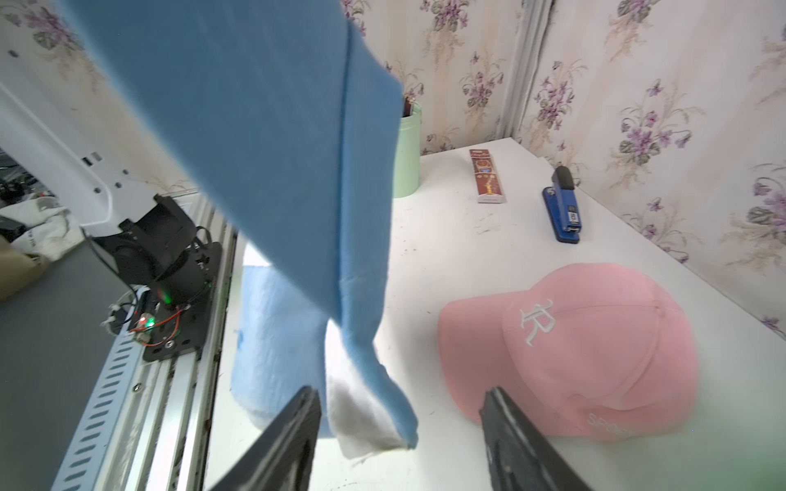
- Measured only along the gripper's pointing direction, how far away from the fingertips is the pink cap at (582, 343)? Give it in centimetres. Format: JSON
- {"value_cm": 13.6}
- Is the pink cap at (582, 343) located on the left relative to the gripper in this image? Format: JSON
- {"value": false}
